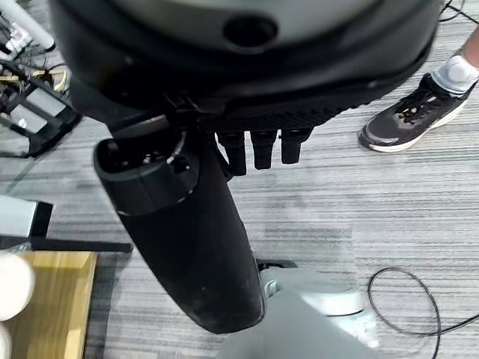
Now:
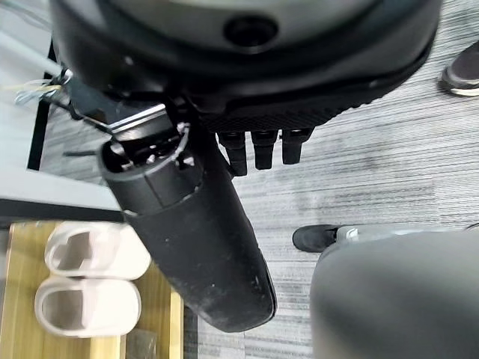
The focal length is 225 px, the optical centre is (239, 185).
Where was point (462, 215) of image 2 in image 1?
[375, 259]
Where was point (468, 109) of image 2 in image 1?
[384, 163]
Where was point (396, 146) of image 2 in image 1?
[322, 188]
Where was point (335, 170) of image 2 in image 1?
[268, 205]
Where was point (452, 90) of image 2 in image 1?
[369, 145]
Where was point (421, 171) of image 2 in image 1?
[342, 214]
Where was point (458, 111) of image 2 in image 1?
[375, 163]
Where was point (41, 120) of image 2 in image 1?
out of view
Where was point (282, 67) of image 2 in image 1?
on the gripper
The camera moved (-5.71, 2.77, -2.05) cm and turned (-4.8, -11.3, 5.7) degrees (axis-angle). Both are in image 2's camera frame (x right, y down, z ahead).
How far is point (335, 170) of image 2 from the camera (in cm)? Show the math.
Same point in image 1: (268, 205)
Lens distortion: small
With the camera's turn undone = (268, 205) rotated by (4.8, 11.3, -5.7) degrees = (316, 181)
Parallax in x = 316 − 335 = -19 px
Pixels from centre = 316 − 239 = 77 px
Depth = (focal length × move right − pixels from centre × move ahead) / parallax = (225 × (-5.71) − 77 × (-2.05)) / (-19) = (-1284.75 − (-157.85)) / (-19) = -1126.9 / (-19) = 59.3 cm
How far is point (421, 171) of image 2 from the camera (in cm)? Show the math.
Same point in image 1: (342, 214)
Lens distortion: small
With the camera's turn undone = (342, 214) rotated by (4.8, 11.3, -5.7) degrees = (403, 183)
Parallax in x = 403 − 421 = -18 px
Pixels from centre = 403 − 239 = 164 px
Depth = (focal length × move right − pixels from centre × move ahead) / parallax = (225 × (-5.71) − 164 × (-2.05)) / (-18) = (-1284.75 − (-336.2)) / (-18) = -948.55 / (-18) = 52.7 cm
